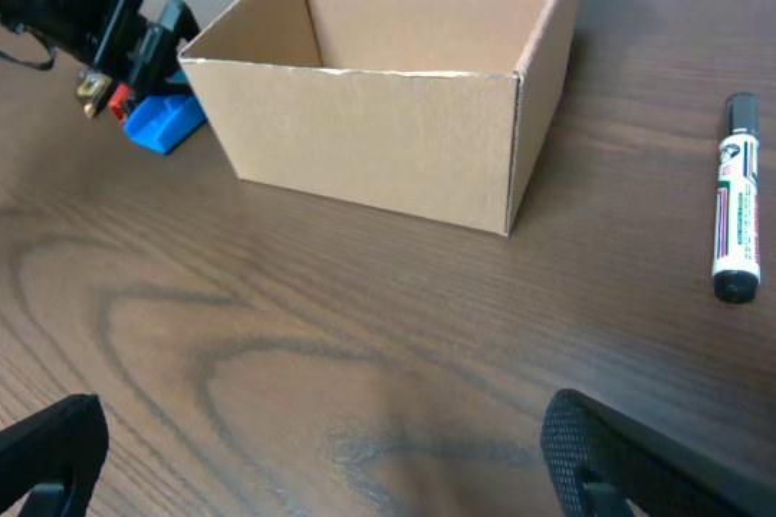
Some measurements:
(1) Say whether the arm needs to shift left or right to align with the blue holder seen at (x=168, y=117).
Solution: left
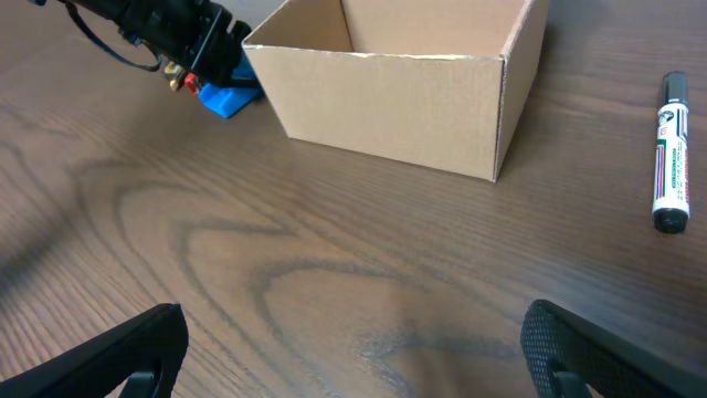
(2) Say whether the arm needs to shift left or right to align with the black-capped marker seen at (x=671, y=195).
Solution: right
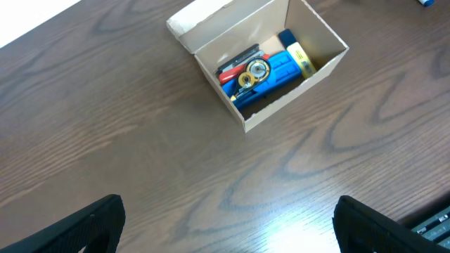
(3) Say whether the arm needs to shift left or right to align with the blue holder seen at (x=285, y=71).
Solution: right
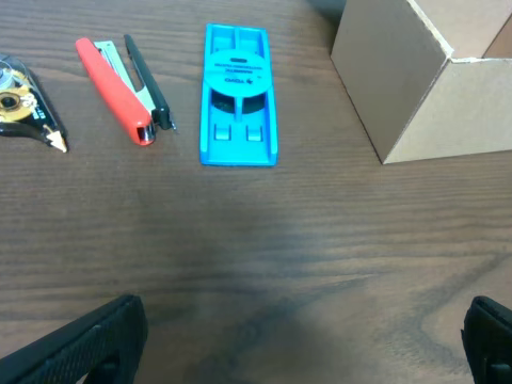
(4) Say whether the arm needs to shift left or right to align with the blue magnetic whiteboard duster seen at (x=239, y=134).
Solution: left
